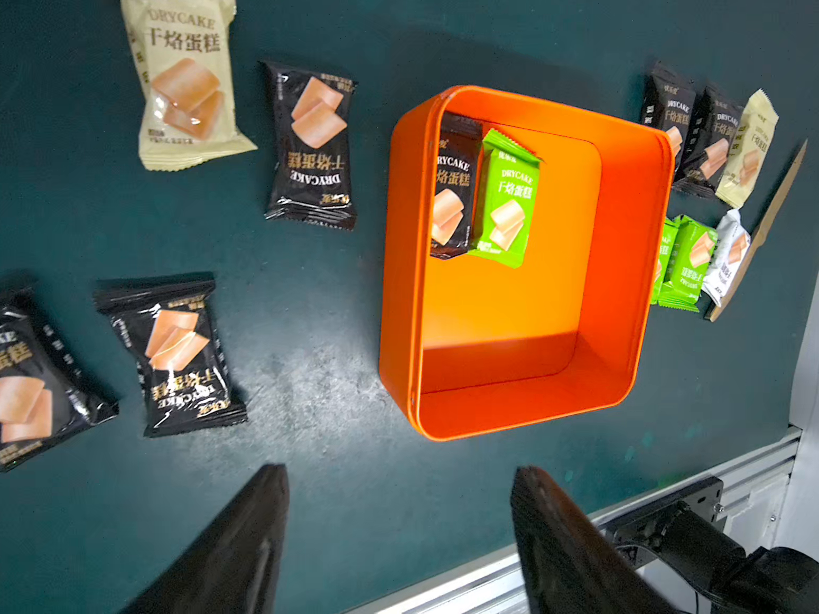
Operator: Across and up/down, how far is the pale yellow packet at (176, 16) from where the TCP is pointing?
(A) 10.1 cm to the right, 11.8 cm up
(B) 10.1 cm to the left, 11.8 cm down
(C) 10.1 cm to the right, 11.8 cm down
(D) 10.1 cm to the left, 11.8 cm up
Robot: (D) 10.1 cm to the left, 11.8 cm up
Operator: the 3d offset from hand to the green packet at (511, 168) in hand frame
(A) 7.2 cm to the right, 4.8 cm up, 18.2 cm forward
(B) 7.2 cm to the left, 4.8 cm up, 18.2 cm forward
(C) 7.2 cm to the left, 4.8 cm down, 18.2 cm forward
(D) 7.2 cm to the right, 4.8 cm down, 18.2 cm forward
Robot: (A) 7.2 cm to the right, 4.8 cm up, 18.2 cm forward
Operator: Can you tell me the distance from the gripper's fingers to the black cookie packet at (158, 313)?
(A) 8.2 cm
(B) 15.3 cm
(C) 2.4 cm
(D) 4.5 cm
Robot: (B) 15.3 cm
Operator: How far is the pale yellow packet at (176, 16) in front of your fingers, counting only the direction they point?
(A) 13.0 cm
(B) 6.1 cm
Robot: (A) 13.0 cm
